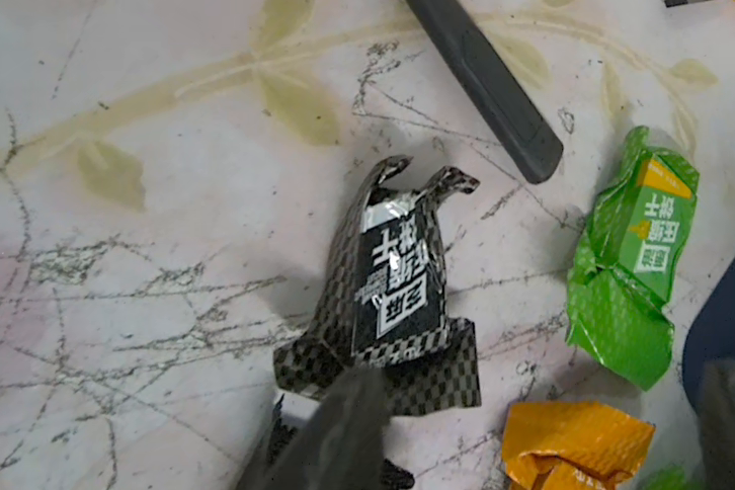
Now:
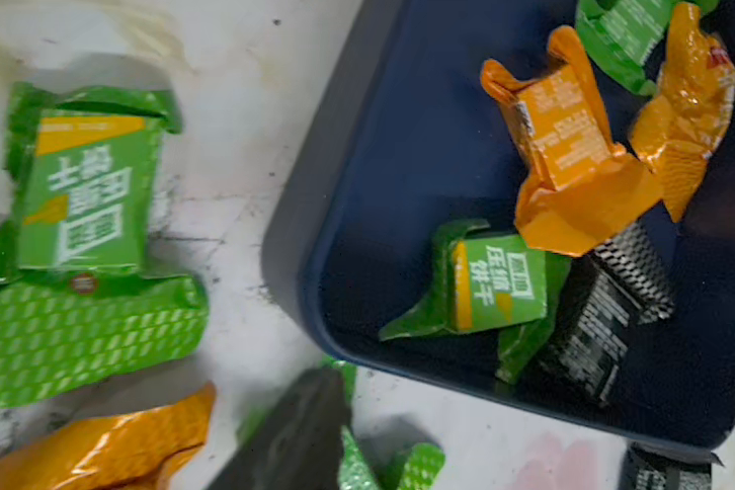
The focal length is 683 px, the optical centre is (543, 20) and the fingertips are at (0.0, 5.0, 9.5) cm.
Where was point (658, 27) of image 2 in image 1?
out of view
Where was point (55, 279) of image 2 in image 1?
[626, 281]
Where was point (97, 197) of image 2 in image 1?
[661, 235]
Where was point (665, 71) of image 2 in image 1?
out of view
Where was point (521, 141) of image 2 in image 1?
out of view
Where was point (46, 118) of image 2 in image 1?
[652, 161]
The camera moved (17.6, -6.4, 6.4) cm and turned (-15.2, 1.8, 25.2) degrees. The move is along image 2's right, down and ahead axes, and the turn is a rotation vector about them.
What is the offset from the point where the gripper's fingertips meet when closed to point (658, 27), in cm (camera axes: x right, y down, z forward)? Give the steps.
In image 1: out of view, so can't triangulate
Depth ~ 31.9 cm
Right of the camera = (x - centre x) * depth / focal length = (658 - 543) * 31.9 / 683 = 5.4 cm
Down from the camera = (y - centre y) * depth / focal length = (27 - 20) * 31.9 / 683 = 0.3 cm
From the fingertips = (right, down, depth) - fingertips = (5.4, 0.3, 31.9) - (0.0, 5.0, 9.5) = (5.4, -4.7, 22.4) cm
Between the fingers? no
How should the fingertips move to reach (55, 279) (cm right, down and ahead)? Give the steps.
In image 1: (626, 281)
Lens distortion: small
Corrected for the turn = (626, 281) rotated by (15.2, -1.8, -25.2) degrees = (660, 42)
Disparity in x = 660 - 55 = 605 px
Pixels from centre = 660 - 543 = 117 px
Depth = (focal length * move right - pixels from centre * move ahead) / disparity = (683 * 17.6 - 117 * 6.4) / 605 = (12020.8 - 748.8) / 605 = 11272 / 605 = 18.6 cm
Right of the camera ~ -13.3 cm
Down from the camera ~ 6.7 cm
From the fingertips = (right, down, depth) - fingertips = (-13.3, 6.7, 18.6) - (0.0, 5.0, 9.5) = (-13.3, 1.7, 9.1) cm
Between the fingers? no
